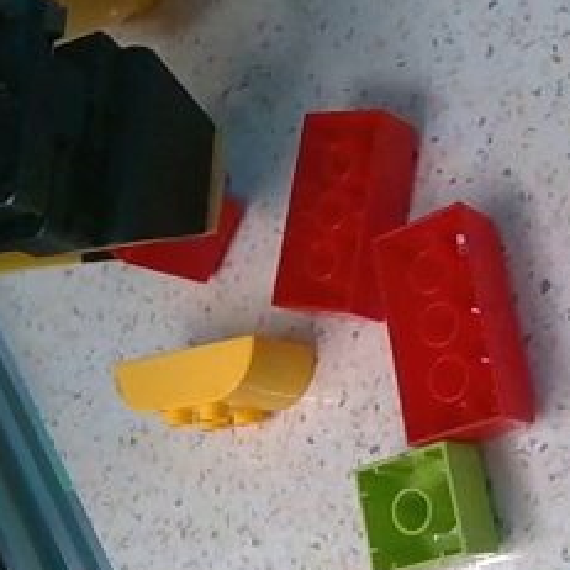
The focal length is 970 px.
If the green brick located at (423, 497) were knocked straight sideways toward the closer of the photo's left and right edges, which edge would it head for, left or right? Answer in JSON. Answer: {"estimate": "right"}
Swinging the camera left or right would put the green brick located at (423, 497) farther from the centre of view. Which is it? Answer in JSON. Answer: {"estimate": "left"}
